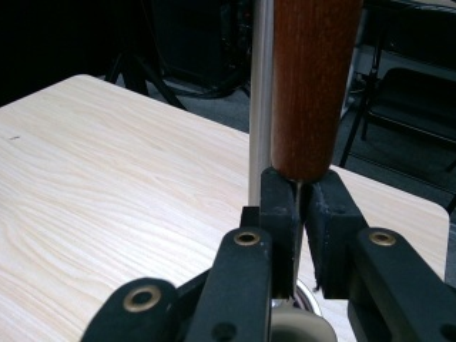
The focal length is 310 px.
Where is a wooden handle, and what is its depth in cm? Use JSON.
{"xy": [315, 24], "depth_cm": 6.7}
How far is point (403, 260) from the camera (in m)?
0.063
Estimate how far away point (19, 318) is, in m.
0.321
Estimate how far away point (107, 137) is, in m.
0.542
